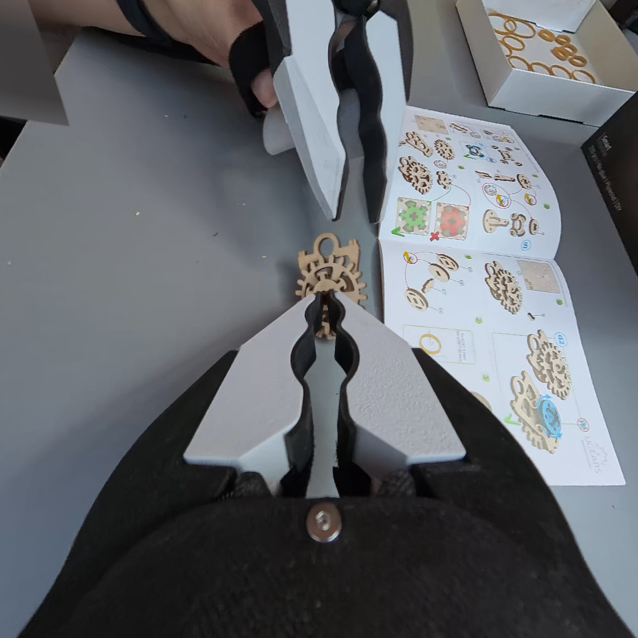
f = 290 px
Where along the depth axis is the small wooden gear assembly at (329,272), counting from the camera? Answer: 16.0 centimeters.
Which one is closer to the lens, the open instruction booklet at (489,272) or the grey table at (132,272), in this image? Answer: The grey table.
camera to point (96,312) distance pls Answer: 16.4 centimeters.
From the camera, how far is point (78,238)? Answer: 17.8 centimeters.
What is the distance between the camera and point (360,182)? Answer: 22.6 centimeters.
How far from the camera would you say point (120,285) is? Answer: 17.1 centimeters.
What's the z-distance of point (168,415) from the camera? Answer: 7.5 centimeters.
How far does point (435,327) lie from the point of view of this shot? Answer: 18.5 centimeters.
